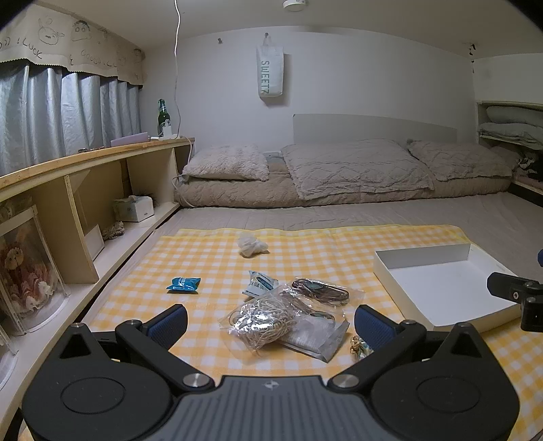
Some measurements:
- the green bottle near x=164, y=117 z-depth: 45 inches
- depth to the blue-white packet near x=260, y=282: 20 inches
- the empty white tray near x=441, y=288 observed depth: 18 inches
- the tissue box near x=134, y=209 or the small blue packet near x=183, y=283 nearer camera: the small blue packet
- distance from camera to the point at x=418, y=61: 42 inches
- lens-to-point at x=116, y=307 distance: 17 inches
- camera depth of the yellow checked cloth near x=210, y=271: 23 inches
